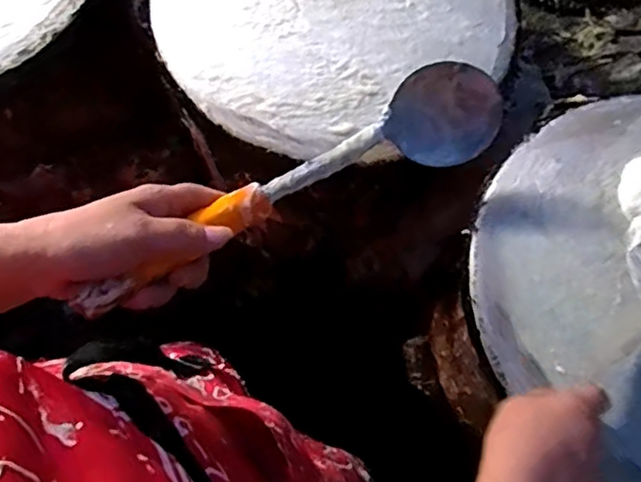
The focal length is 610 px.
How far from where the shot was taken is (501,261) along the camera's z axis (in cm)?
55.1

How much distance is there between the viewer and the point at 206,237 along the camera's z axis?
1.256ft

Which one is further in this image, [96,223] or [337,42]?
[337,42]

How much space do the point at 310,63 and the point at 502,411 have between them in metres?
0.36

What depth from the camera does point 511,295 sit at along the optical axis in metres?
0.54

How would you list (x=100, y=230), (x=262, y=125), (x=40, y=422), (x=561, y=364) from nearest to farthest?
(x=40, y=422), (x=100, y=230), (x=561, y=364), (x=262, y=125)

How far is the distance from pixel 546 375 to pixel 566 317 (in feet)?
0.18

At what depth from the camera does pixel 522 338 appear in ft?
1.74

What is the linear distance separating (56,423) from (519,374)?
1.240ft

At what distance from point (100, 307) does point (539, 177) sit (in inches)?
16.04

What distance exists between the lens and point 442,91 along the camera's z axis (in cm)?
52.3

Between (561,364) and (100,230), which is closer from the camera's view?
(100,230)

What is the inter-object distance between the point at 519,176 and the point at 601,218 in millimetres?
81

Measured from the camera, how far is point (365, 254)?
1.00 meters

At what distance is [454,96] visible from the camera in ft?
1.73

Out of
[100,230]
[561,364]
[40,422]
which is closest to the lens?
[40,422]

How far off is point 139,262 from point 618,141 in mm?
458

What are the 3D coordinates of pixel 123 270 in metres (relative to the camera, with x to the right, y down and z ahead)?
(-0.118, 0.018, 0.367)

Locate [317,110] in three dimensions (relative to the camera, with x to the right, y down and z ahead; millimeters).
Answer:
(-3, -125, 589)

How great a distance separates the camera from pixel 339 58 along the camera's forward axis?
60.3 centimetres

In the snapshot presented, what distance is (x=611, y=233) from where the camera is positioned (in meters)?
0.55

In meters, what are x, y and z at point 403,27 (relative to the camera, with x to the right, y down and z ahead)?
(0.084, -0.215, 0.619)

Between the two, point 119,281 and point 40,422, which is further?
point 119,281
